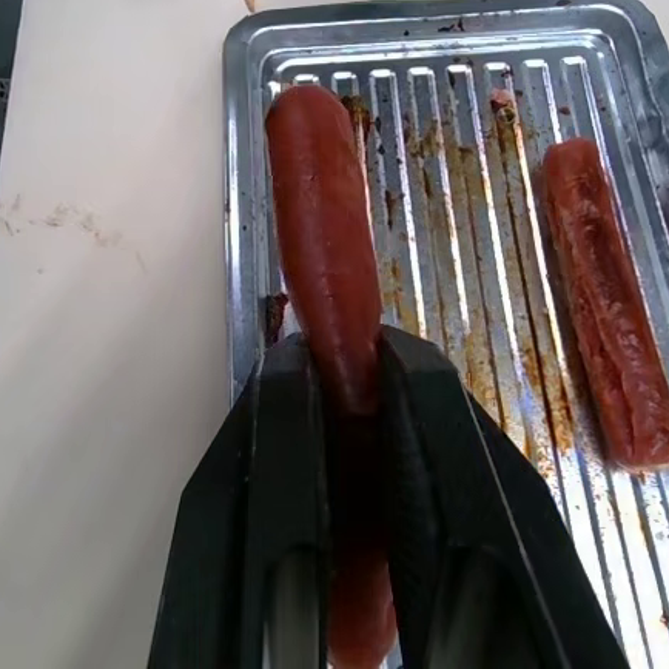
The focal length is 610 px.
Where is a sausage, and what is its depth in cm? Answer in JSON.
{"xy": [642, 429], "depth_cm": 15.4}
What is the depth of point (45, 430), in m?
0.170
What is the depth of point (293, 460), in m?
0.064
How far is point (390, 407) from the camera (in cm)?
7.6
